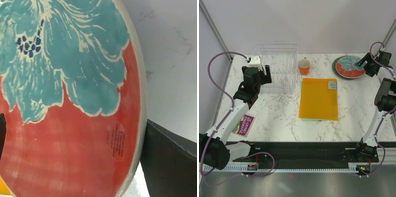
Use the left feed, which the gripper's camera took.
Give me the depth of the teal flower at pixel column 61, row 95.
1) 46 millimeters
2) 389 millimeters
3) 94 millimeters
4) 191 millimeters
4)
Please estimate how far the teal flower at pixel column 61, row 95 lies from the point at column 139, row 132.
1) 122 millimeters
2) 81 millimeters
2)
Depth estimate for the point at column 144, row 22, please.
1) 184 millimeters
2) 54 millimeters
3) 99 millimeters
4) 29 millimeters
1)
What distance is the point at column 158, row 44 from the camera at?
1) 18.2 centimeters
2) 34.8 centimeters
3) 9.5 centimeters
1)
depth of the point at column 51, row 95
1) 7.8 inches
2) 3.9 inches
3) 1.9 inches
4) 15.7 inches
1)
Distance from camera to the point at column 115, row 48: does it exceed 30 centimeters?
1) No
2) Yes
1)
